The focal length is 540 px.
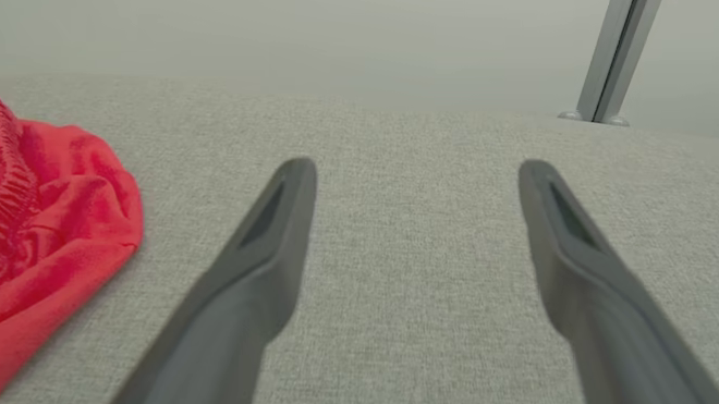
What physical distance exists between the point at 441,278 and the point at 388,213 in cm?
5.5

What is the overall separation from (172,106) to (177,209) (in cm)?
14.0

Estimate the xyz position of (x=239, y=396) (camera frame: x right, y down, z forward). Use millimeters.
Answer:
(-15, 25, 73)

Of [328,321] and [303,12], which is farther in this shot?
[303,12]

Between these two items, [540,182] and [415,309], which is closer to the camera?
[540,182]

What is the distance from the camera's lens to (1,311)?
227 mm

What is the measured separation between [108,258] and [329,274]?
0.099 meters

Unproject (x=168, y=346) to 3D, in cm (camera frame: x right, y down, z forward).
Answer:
(-2.3, 1.7, 7.1)

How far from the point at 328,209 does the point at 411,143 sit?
0.323 ft

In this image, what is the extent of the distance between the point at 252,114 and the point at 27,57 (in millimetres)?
565

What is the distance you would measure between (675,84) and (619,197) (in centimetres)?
48.0

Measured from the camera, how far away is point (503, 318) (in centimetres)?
24.6

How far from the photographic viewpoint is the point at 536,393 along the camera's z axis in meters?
0.217

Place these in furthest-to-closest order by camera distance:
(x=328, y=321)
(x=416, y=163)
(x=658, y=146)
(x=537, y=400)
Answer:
(x=658, y=146), (x=416, y=163), (x=328, y=321), (x=537, y=400)

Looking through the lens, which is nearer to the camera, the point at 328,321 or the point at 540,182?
the point at 540,182

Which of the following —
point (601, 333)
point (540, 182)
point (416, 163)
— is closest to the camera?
point (601, 333)

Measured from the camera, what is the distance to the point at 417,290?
258 millimetres

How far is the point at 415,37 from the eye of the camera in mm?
696

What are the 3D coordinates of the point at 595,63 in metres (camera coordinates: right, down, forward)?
(0.323, -0.189, 0.682)

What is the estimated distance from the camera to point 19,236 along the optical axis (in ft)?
0.883

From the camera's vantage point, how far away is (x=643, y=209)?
0.318m

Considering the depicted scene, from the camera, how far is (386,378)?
0.223m

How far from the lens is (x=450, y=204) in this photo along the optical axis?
0.312 metres
